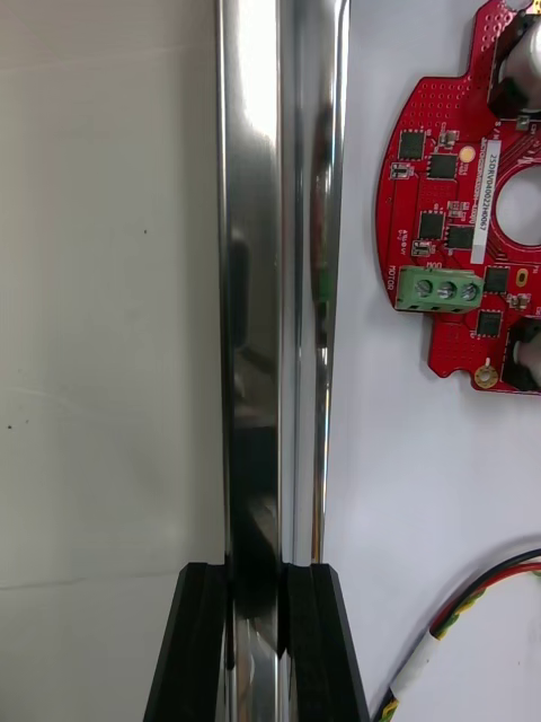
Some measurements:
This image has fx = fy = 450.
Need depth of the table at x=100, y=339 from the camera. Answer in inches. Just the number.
4
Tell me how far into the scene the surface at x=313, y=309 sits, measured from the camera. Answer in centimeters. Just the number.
11
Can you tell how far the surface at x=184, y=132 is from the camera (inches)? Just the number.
4
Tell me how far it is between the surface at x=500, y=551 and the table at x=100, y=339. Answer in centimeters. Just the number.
13
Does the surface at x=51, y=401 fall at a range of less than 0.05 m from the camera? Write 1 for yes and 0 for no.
0
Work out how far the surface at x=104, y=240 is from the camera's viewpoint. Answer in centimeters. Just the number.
10
